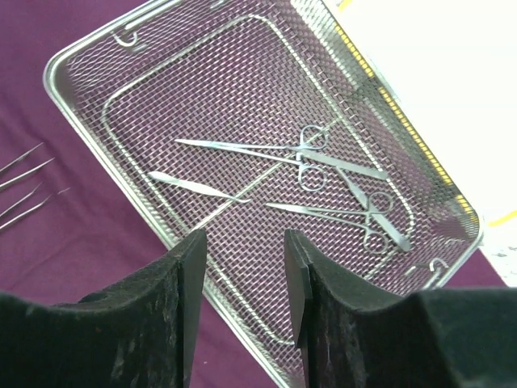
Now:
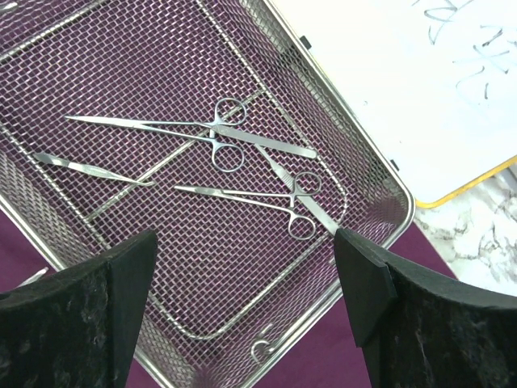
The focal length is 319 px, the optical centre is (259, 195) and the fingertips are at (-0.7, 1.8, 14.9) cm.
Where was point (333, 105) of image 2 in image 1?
[402, 132]
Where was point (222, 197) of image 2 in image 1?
[307, 213]
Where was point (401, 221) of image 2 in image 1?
[474, 238]
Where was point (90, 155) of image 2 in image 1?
[194, 174]
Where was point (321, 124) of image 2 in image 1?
[390, 149]
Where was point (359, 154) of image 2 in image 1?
[425, 176]
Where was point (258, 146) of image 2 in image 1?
[338, 168]
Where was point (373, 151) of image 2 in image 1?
[439, 174]
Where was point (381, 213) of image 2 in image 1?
[448, 231]
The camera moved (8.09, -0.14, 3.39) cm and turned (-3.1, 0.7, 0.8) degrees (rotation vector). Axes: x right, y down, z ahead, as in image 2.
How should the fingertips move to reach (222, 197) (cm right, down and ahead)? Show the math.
Match in image 1: (307, 213)
Lens distortion: small
Corrected for the turn = (307, 213) rotated by (3.1, -0.7, -0.8) degrees = (303, 195)
Shift in x = 303 - 222 = 81 px
Pixels from centre = 303 - 259 = 44 px
Depth = (focal length * move right - pixels from centre * move ahead) / shift = (319 * 8.09 - 44 * 3.39) / 81 = (2580.71 - 149.16) / 81 = 2431.55 / 81 = 30.0 cm
Right of the camera = (x - centre x) * depth / focal length = (222 - 259) * 30.0 / 319 = -3.5 cm
Down from the camera = (y - centre y) * depth / focal length = (197 - 195) * 30.0 / 319 = 0.2 cm
From the fingertips = (right, down, depth) - fingertips = (-3.5, 0.2, 30.0) - (-0.7, 1.8, 14.9) = (-2.8, -1.6, 15.1) cm
Between the fingers? no
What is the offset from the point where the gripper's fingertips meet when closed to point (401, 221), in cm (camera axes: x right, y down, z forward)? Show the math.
Match in image 1: (474, 238)
Lens distortion: small
Corrected for the turn = (474, 238) rotated by (3.1, -0.7, -0.8) degrees = (468, 217)
Shift in x = 468 - 401 = 67 px
Pixels from centre = 468 - 259 = 209 px
Depth = (focal length * move right - pixels from centre * move ahead) / shift = (319 * 8.09 - 209 * 3.39) / 67 = (2580.71 - 708.51) / 67 = 1872.2 / 67 = 27.9 cm
Right of the camera = (x - centre x) * depth / focal length = (401 - 259) * 27.9 / 319 = 12.4 cm
Down from the camera = (y - centre y) * depth / focal length = (221 - 195) * 27.9 / 319 = 2.3 cm
From the fingertips = (right, down, depth) - fingertips = (12.4, 2.3, 27.9) - (-0.7, 1.8, 14.9) = (13.1, 0.5, 13.0) cm
Between the fingers? no
